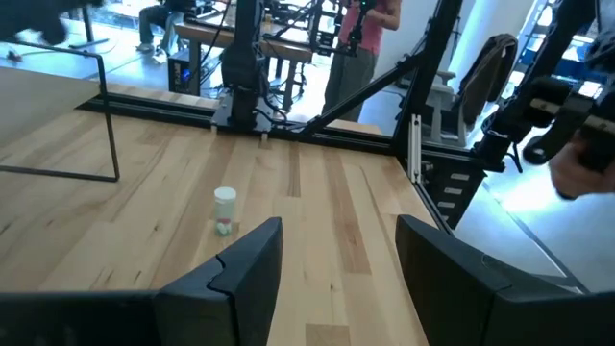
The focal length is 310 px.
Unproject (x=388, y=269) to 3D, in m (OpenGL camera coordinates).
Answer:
(0.104, -0.124, -0.413)

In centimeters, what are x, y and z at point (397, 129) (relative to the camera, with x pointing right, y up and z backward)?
(19.9, 10.7, -71.4)

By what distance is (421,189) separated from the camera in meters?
0.623

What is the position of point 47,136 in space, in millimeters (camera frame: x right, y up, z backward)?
(-447, 66, -523)

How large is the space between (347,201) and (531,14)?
4174 millimetres

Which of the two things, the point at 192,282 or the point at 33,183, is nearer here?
the point at 192,282

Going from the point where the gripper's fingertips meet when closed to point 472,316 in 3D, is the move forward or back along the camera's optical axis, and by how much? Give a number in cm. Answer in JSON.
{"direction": "back", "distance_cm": 4.5}

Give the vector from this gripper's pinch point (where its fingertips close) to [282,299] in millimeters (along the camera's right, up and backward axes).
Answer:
(-42, -117, -232)

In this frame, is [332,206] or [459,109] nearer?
[332,206]

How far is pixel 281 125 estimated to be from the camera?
2.324ft

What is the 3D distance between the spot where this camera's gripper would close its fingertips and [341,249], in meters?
0.332

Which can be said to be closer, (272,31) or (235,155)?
(235,155)

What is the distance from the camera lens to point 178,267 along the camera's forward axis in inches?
13.78

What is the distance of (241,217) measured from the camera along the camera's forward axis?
44.5 cm

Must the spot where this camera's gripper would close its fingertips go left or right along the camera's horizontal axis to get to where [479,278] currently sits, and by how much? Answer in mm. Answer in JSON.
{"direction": "right", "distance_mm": 24}

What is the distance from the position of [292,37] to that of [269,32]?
0.159 metres

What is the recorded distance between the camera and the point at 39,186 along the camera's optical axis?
0.418 m

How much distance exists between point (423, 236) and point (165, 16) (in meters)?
4.219

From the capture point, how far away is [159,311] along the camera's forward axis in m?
0.036

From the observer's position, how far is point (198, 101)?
769 mm

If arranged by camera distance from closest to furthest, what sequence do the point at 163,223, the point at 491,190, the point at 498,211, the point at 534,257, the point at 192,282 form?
the point at 192,282, the point at 163,223, the point at 534,257, the point at 498,211, the point at 491,190

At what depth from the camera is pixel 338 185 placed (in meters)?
0.574

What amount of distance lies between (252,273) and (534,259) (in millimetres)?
2470

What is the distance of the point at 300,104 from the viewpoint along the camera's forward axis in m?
3.094

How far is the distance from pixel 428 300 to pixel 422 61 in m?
0.642

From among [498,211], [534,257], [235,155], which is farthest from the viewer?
[498,211]

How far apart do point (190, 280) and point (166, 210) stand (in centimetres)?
40.4
